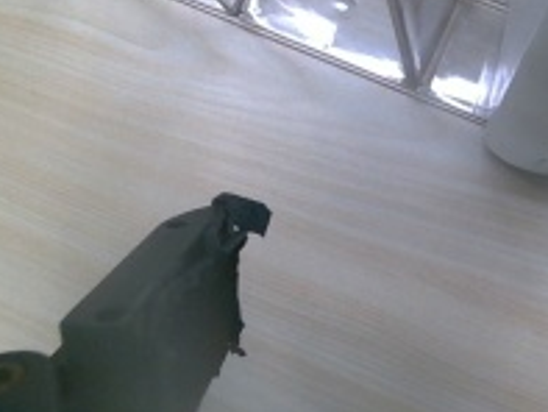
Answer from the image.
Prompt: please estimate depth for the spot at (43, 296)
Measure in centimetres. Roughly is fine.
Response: Maybe 28 centimetres.

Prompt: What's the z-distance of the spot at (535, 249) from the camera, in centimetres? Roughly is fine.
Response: Roughly 21 centimetres from the viewpoint.

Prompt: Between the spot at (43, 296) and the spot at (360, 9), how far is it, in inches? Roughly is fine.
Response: Just about 7 inches.

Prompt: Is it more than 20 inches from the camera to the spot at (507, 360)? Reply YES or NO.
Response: NO

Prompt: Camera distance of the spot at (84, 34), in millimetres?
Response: Roughly 279 millimetres from the viewpoint.

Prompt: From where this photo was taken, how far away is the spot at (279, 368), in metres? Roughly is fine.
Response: I'd say 0.24 metres.

